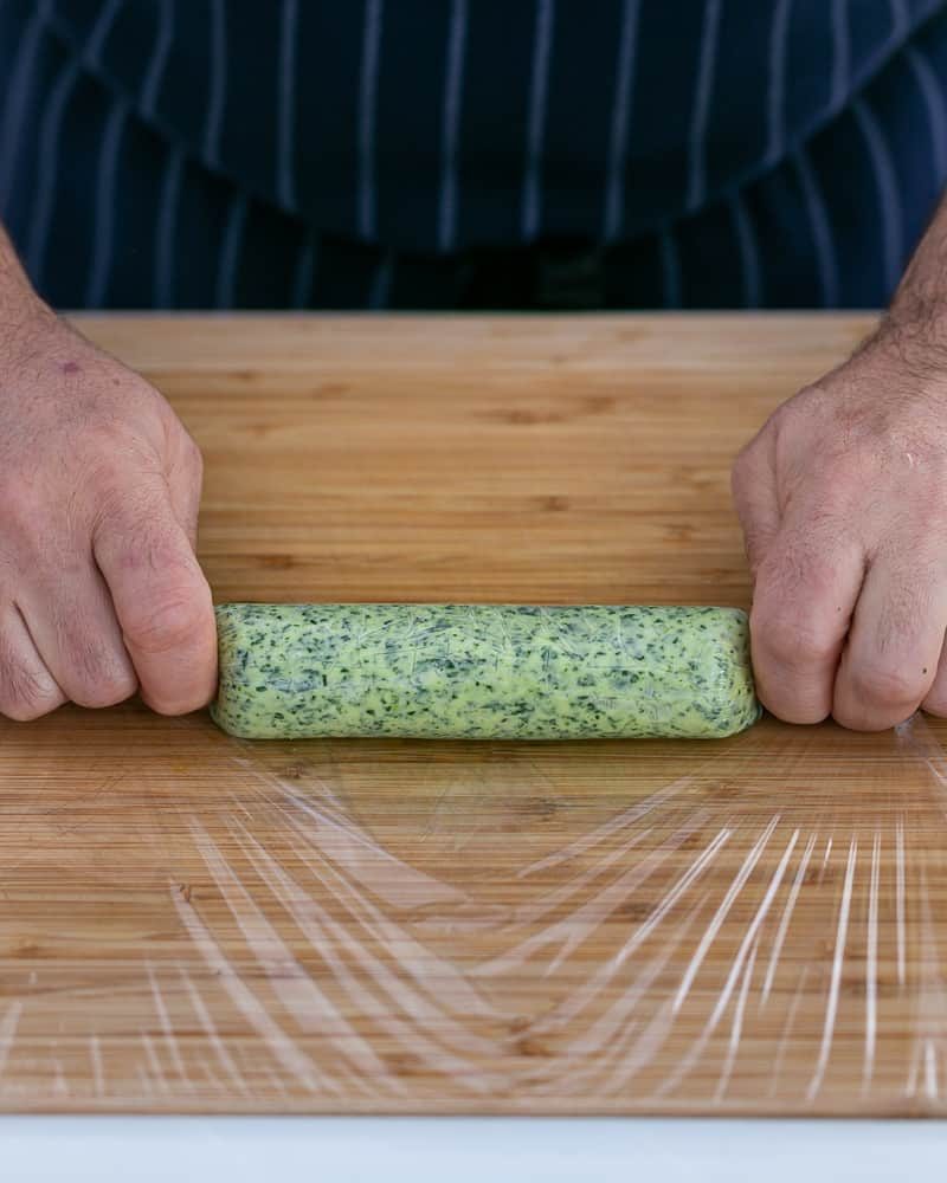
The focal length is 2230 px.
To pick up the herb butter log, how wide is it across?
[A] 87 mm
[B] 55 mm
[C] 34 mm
[C] 34 mm
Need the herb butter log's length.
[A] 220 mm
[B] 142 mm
[B] 142 mm
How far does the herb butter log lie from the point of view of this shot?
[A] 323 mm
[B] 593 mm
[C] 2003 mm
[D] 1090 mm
[B] 593 mm
